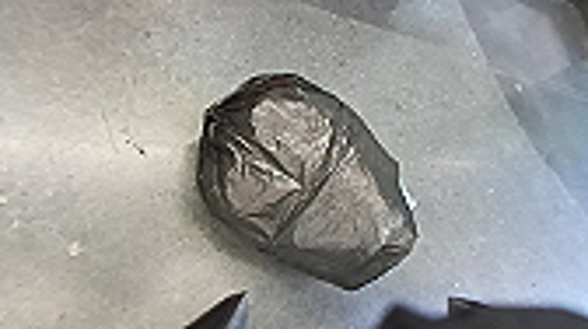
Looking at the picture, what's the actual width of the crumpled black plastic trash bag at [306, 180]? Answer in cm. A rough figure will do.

around 25 centimetres

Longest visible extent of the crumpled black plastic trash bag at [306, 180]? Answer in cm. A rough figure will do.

around 37 centimetres

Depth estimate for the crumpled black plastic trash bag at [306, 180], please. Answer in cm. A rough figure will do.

around 45 centimetres

